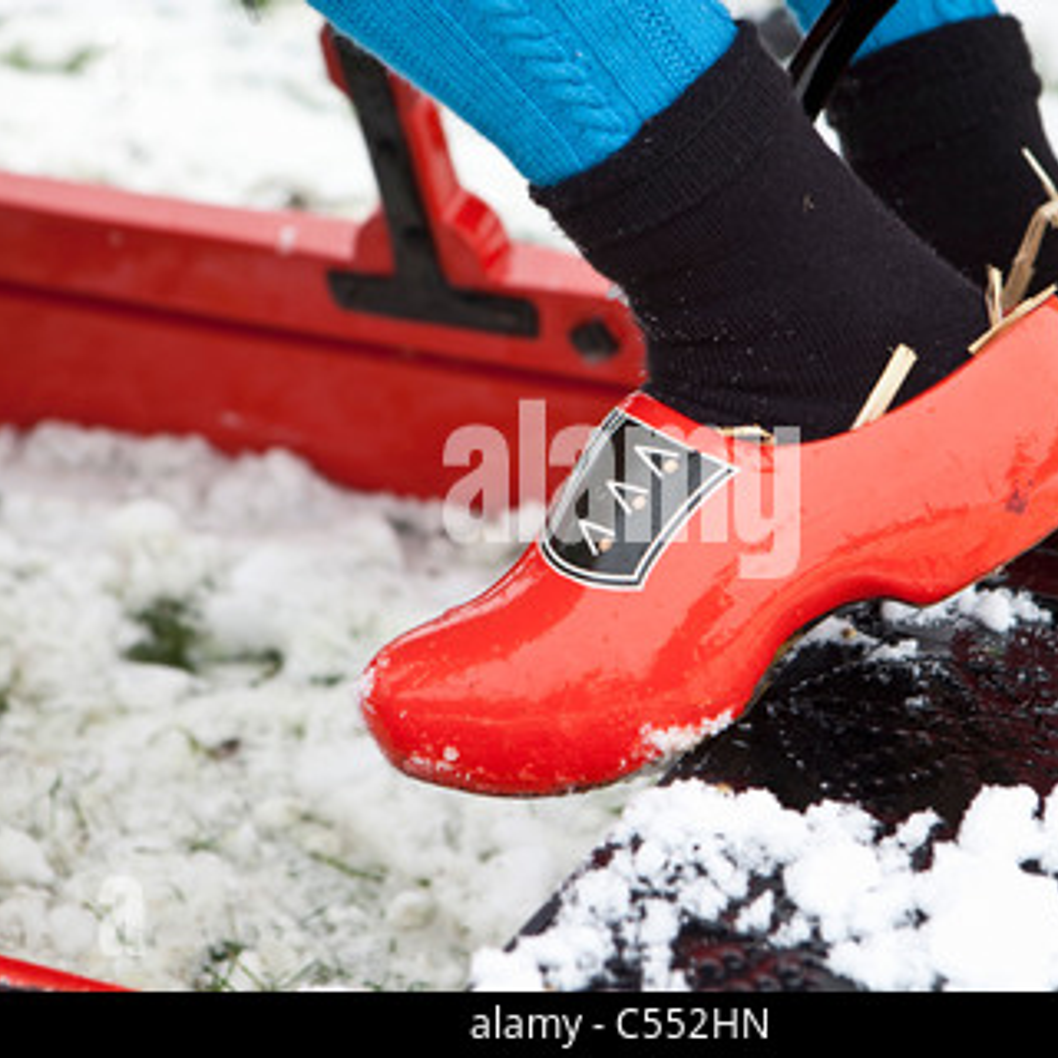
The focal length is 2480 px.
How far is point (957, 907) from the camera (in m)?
0.789
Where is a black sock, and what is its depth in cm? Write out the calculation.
Pixel: (762, 259)
Endpoints: (626, 147), (920, 391)
Size in pixels = √((920 - 626)² + (391 - 147)²) = 382 px
Physical size ≈ 13.6 cm
Distance from the camera = focal length · physical size / size in pixels = 2480 · 13.6 / 382 = 88.3 cm
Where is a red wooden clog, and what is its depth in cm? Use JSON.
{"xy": [729, 567], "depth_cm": 87.0}
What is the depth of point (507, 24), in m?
0.833
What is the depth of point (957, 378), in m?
0.891
